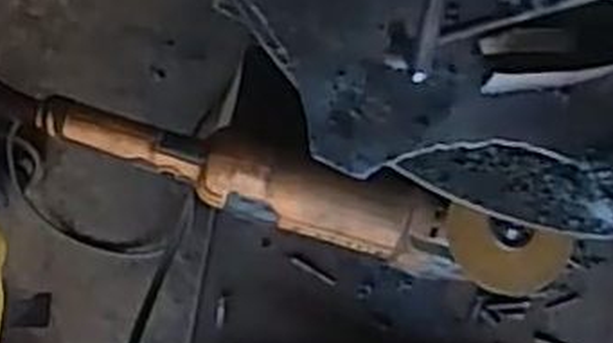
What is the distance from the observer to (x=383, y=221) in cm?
73.8

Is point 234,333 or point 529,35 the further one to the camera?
point 234,333

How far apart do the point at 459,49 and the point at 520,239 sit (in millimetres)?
261

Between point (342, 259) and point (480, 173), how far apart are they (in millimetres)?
297

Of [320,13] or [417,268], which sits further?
[417,268]

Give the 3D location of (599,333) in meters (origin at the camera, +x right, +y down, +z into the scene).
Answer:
(0.220, 0.123, 0.806)

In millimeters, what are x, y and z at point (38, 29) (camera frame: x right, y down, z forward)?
(-354, -189, 1321)

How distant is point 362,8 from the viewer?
0.485 m

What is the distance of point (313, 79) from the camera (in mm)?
475

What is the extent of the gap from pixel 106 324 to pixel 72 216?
14.3 centimetres

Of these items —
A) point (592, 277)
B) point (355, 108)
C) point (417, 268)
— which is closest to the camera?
point (355, 108)

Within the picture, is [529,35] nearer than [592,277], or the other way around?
[529,35]

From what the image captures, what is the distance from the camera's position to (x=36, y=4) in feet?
4.332

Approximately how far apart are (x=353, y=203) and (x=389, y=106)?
0.861ft

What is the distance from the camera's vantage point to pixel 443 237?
2.414 feet

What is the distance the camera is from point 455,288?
0.798 metres

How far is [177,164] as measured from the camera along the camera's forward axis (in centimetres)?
74.4

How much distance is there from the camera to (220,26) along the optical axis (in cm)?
133.3

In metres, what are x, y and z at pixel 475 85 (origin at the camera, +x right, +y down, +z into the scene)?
(0.078, -0.040, 0.490)

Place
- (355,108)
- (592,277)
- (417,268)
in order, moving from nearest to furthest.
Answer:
(355,108) → (417,268) → (592,277)

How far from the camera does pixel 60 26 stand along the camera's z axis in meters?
1.325

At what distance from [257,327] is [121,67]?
0.637m

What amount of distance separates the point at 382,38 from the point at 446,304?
1.184 ft
